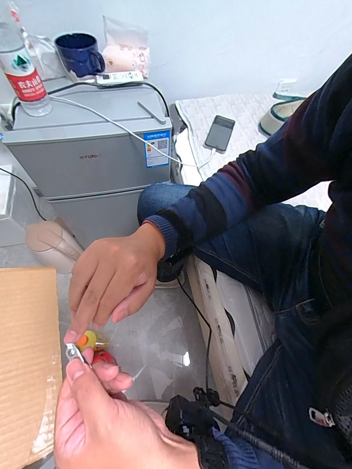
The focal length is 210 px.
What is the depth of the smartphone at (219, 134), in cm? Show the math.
Opposite edges: (227, 118), (216, 151)
Actual size across the view ≈ 12.1 cm
Apparent size = √((227 − 216)² + (151 − 118)²) = 35 px
Distance from the camera = focal length × actual size / apparent size = 210 × 12.1 / 35 = 72.6 cm
